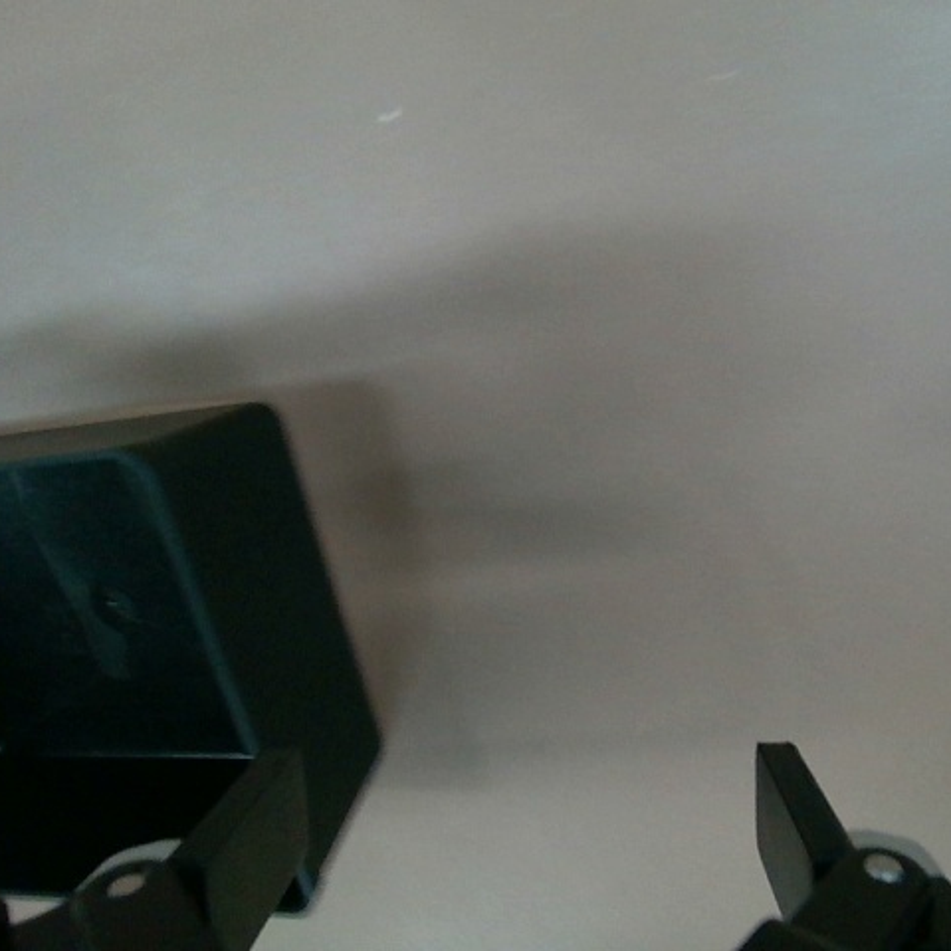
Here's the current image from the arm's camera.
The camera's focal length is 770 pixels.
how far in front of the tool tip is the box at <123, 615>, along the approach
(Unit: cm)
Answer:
23.7
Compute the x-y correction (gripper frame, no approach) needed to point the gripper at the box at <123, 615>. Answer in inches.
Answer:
left: 9.0 / down: 1.6
